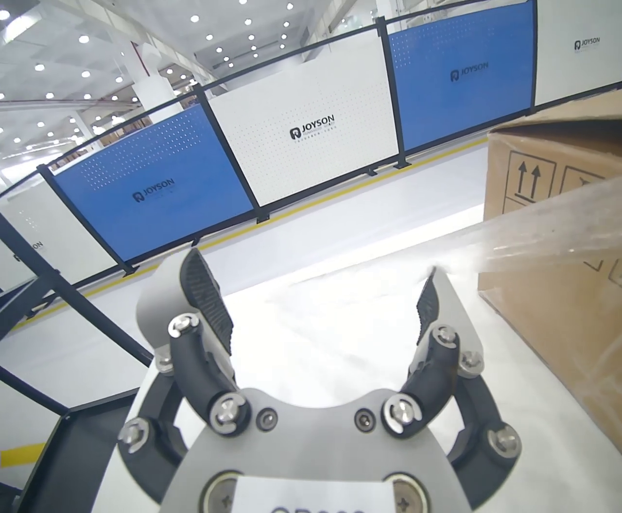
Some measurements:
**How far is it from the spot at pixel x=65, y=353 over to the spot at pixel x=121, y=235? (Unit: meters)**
They're about 1.08 m apart.

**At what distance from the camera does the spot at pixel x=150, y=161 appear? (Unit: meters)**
It's 1.87 m away.

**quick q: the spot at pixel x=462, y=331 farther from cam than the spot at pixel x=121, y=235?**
No

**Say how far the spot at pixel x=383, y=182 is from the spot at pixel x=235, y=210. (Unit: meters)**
I'd say 1.42 m.

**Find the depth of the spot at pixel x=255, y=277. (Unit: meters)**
Maybe 1.57 m.

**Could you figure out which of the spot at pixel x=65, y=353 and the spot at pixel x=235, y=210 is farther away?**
It would be the spot at pixel x=235, y=210.

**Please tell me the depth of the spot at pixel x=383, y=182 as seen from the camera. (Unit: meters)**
Close to 2.13 m.

